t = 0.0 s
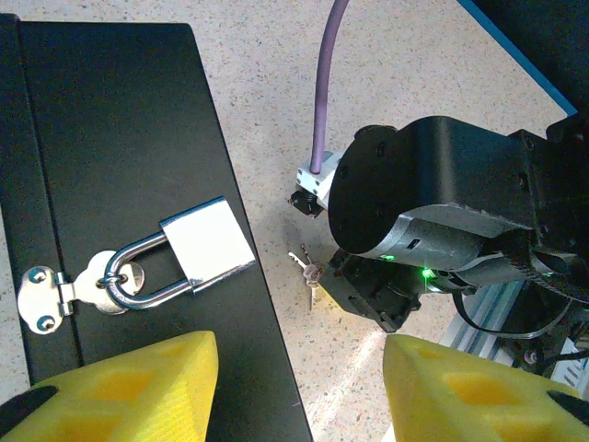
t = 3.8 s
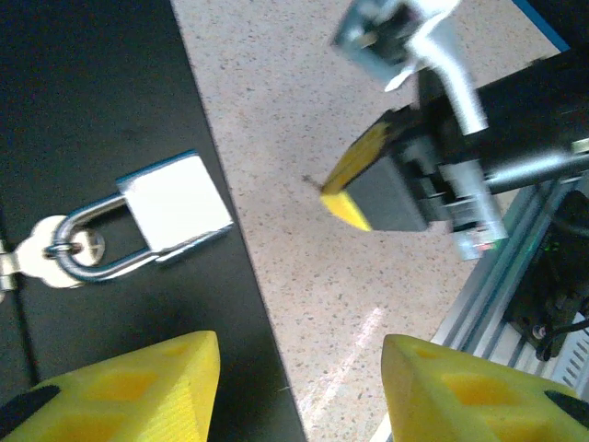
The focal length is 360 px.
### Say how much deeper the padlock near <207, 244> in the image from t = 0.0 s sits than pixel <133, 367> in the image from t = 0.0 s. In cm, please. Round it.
6

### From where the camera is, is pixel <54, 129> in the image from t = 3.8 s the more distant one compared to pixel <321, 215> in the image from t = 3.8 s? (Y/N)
N

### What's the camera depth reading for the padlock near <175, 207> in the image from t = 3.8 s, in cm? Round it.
11

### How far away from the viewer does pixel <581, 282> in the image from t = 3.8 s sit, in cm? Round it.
37

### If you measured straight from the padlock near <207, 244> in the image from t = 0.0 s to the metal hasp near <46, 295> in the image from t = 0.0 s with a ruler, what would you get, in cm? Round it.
6

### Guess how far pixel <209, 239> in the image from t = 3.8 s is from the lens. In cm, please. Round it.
11

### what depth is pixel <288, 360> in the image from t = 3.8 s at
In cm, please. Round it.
30

